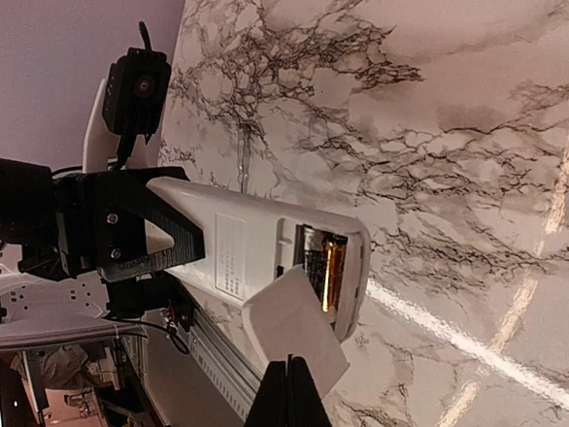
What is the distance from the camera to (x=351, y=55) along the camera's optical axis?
11.25 inches

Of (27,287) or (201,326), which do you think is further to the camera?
(201,326)

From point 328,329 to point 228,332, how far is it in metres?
0.400

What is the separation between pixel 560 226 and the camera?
6.48 inches

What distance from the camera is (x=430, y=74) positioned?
229 millimetres

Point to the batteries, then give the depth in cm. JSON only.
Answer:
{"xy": [322, 264], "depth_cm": 12.2}

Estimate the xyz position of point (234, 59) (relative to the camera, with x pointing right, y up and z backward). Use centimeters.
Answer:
(-7.0, 21.7, -43.6)

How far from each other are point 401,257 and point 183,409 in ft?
2.196

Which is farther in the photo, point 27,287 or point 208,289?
point 27,287

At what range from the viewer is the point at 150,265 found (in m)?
0.172

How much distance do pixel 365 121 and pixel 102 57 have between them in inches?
23.42

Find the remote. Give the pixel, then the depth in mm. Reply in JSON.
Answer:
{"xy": [238, 241], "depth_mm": 142}

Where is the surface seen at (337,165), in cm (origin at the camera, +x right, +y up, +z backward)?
(5.0, 4.5, -30.9)

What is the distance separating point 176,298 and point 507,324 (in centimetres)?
54.2

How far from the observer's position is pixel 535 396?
0.554 feet

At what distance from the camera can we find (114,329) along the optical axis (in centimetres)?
79.1

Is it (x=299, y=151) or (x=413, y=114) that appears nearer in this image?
(x=413, y=114)

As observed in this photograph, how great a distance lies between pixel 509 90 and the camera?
0.184 metres

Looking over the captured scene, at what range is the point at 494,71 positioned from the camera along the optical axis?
190 millimetres
